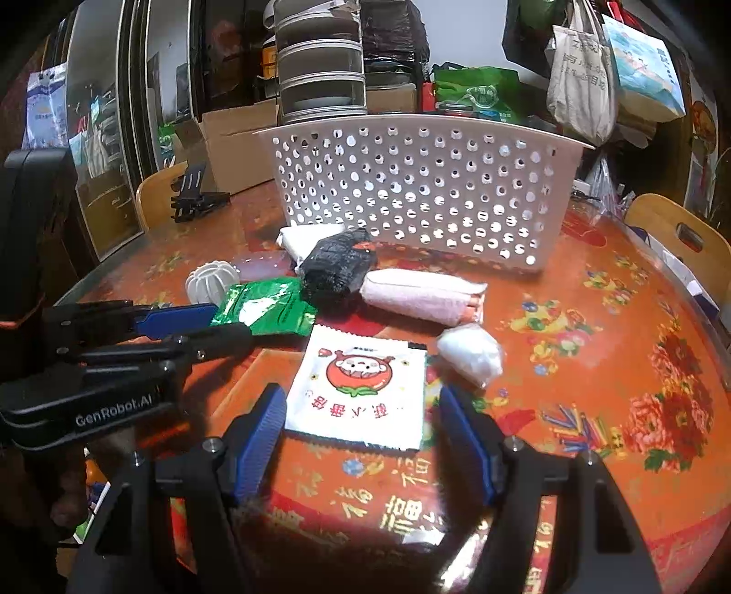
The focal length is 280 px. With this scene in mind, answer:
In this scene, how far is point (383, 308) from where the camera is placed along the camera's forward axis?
172mm

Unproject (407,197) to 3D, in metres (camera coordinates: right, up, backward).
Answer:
(0.036, 0.092, -0.208)

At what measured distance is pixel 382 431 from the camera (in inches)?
4.40

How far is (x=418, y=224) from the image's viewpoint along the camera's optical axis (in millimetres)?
221

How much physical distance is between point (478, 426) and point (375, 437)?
47 millimetres

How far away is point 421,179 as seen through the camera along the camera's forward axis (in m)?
0.190

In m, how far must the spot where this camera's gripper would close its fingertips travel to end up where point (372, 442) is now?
0.027

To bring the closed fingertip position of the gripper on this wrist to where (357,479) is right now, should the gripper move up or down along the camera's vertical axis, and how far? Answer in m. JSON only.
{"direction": "down", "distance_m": 0.034}

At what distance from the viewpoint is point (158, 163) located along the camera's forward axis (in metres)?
0.668

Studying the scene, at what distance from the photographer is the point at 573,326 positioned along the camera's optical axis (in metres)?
0.163

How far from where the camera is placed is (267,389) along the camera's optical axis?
4.25 inches

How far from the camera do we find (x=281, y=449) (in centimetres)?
11.6

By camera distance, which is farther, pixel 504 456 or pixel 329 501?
pixel 329 501

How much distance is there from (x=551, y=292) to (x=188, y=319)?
27.4cm

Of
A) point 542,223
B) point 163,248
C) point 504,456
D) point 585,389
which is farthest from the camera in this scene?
point 163,248

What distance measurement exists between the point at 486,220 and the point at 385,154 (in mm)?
92

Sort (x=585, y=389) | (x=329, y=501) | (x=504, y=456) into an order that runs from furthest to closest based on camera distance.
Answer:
(x=585, y=389)
(x=329, y=501)
(x=504, y=456)

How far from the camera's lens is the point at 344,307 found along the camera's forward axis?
0.178m

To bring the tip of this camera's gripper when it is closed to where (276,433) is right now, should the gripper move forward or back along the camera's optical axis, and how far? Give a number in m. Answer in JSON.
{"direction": "back", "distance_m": 0.031}

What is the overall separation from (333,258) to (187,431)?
0.437 feet

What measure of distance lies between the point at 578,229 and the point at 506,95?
90.4cm

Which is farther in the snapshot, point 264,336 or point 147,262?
point 147,262

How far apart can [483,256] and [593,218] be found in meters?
0.388

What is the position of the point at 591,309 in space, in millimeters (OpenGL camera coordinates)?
(191, 4, -176)

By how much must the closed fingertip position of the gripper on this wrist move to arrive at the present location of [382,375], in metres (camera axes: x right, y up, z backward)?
(0.009, 0.006, -0.006)

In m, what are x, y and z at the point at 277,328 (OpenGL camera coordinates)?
(-0.051, -0.009, -0.164)

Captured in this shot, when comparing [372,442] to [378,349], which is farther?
[378,349]
